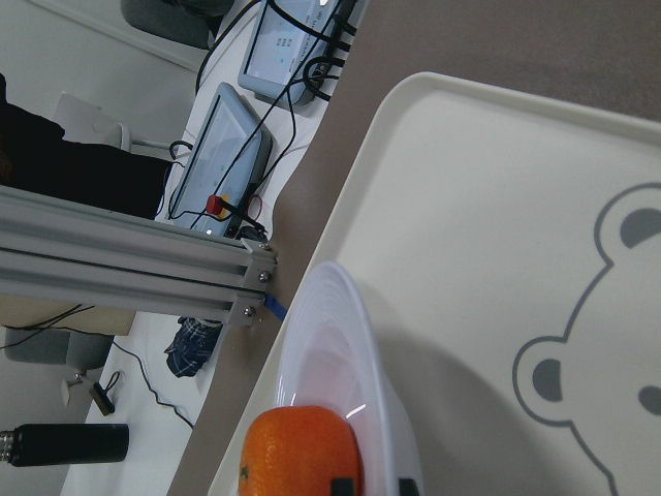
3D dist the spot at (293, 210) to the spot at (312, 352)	15 cm
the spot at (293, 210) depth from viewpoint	38 cm
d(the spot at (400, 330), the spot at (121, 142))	181 cm
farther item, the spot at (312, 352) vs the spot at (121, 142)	the spot at (121, 142)
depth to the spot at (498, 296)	22 cm
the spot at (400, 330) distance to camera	26 cm
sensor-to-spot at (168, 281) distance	34 cm
